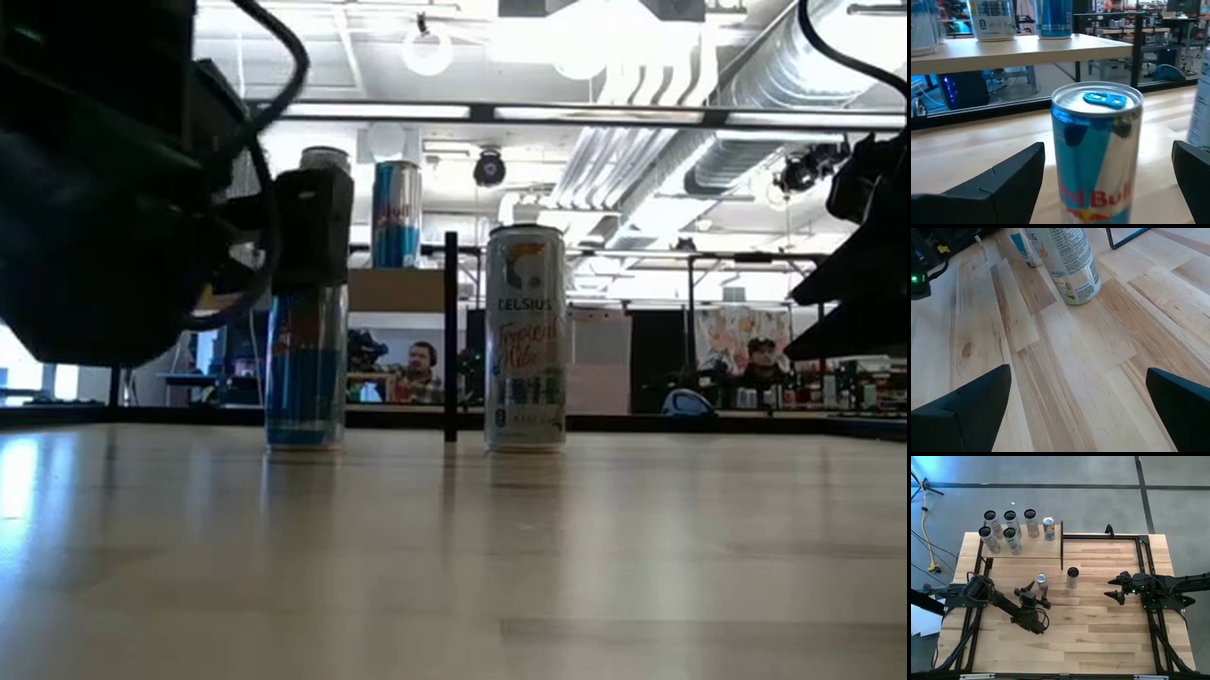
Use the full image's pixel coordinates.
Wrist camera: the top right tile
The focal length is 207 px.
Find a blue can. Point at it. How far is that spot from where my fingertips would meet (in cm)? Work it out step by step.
Where the fingertips would meet: at (1108, 152), depth: about 11.0 cm
Blue can: at (1096, 159), depth: about 10.9 cm
Ahead = object depth - fingertip depth = 10.9 - 11.0 = -0.1 cm
Right of the fingertips: about -0.6 cm
Down from the fingertips: about 0.3 cm
Straight-line distance = sqrt(ahead^2 + right^2 + down^2) = sqrt((-0.1)^2 + (-0.6)^2 + 0.3^2) = 0.7 cm
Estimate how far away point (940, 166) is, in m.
0.276
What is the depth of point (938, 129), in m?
0.366
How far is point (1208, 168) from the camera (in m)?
0.076
